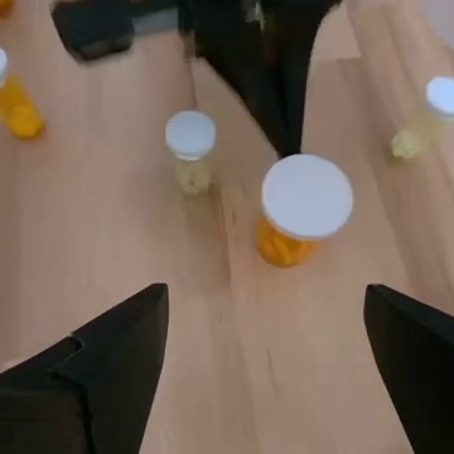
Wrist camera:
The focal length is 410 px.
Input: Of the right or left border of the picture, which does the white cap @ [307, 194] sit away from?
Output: Left.
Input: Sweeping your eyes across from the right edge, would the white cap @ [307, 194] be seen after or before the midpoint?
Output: Before.
